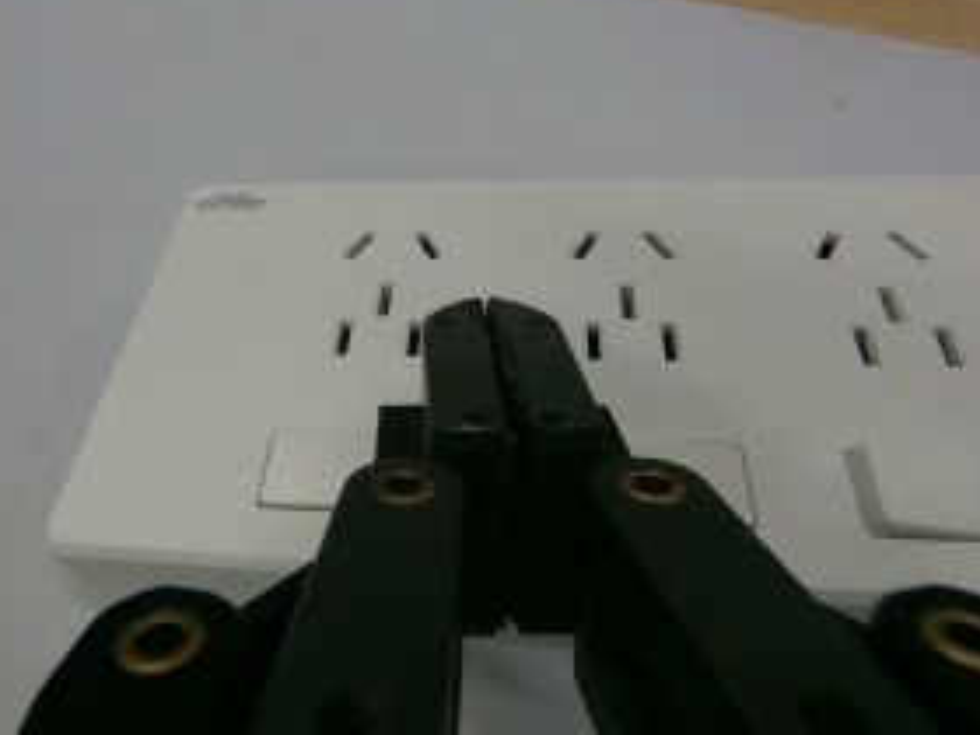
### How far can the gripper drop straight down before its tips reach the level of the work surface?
3.8 centimetres

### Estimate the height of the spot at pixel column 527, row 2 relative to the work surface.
0.0 centimetres

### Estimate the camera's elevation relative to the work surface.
13.0 centimetres

